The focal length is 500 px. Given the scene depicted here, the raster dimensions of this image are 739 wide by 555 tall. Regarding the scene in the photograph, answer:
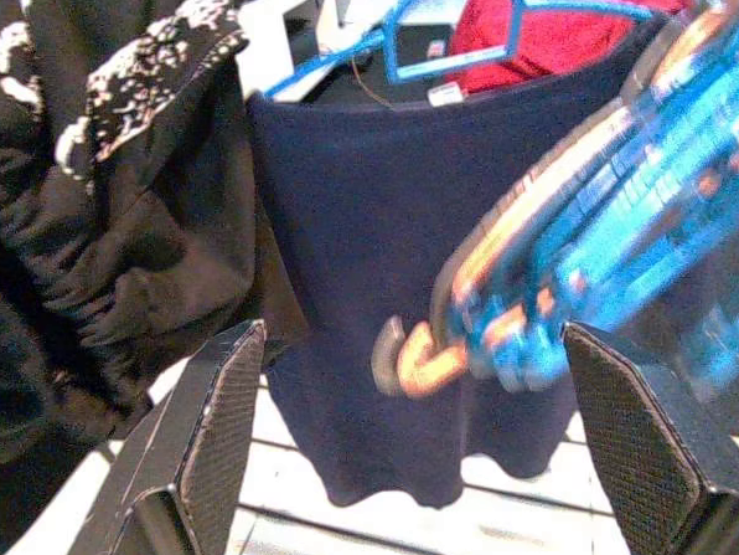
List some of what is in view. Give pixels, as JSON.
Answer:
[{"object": "navy garment", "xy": [398, 212]}]

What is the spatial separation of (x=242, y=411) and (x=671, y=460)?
7.0 centimetres

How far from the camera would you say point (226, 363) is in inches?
3.47

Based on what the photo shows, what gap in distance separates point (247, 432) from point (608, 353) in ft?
0.232

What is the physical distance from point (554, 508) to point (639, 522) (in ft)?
2.551

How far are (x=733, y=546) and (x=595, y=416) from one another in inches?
1.24

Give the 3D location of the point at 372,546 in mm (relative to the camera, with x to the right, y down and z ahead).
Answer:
(5, 399, 750)

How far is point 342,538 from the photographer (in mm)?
764

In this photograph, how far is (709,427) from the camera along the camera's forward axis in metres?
0.076

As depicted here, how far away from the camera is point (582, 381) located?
0.342 feet

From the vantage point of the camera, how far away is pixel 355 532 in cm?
76.8

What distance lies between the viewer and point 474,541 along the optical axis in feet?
2.426

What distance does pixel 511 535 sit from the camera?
73.9 centimetres

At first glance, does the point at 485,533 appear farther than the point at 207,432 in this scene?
Yes

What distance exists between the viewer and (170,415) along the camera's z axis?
78 mm

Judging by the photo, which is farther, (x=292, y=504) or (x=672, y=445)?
(x=292, y=504)

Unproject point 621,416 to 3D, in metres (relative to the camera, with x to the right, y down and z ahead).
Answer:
(0.044, 0.024, 0.086)
